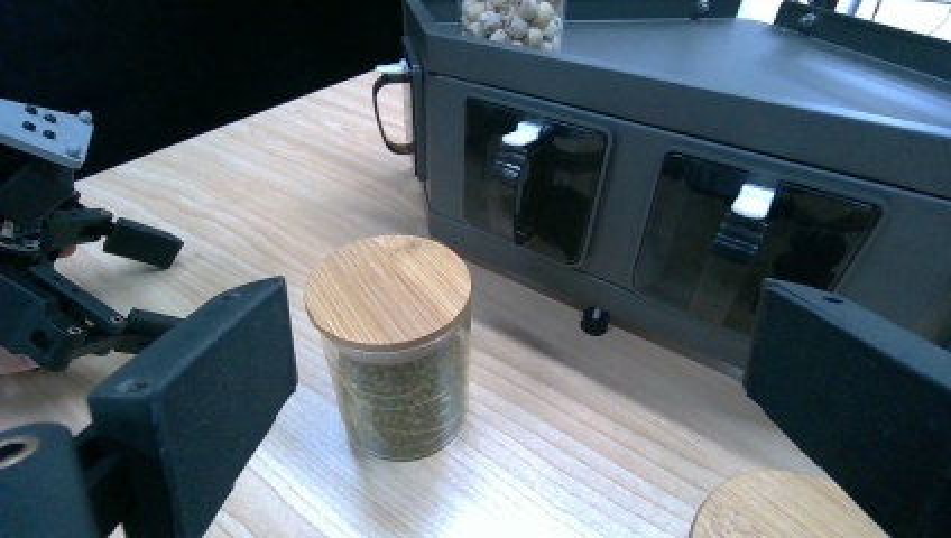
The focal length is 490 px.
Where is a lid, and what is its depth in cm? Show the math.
Position in the image: (386, 290)
Edges: (306, 293), (469, 293)
Size in the image = 469 - 306 = 163 px
Actual size ≈ 6.5 cm
Distance from the camera = focal length · actual size / size in the image = 490 · 6.5 / 163 = 19.5 cm
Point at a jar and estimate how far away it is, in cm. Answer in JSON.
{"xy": [389, 341], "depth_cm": 17.4}
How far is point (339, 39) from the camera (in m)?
1.357
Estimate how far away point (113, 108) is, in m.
1.017
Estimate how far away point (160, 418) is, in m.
0.057
